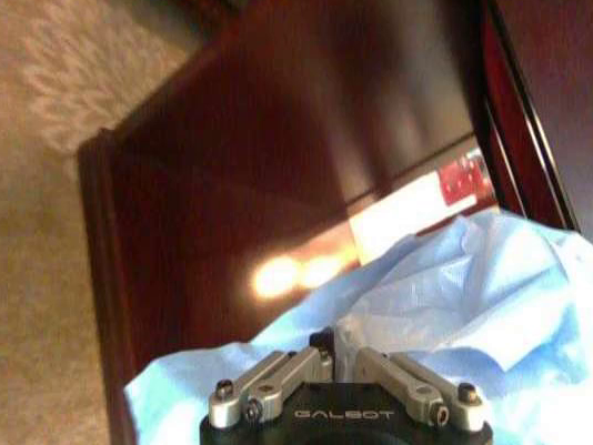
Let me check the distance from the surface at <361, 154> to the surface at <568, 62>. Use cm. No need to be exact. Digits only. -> 73
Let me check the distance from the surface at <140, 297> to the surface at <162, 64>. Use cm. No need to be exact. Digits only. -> 52
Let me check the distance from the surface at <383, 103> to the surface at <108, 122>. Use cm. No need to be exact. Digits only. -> 59
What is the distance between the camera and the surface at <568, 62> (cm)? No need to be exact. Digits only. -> 34
